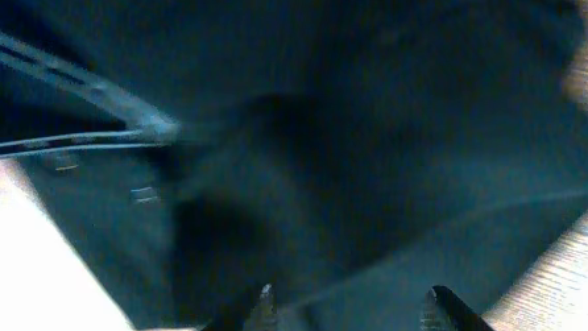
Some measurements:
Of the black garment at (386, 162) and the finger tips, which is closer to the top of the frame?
the black garment at (386, 162)

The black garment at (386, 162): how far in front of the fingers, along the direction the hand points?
9.1 cm

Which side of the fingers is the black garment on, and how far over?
1.6 cm to the right

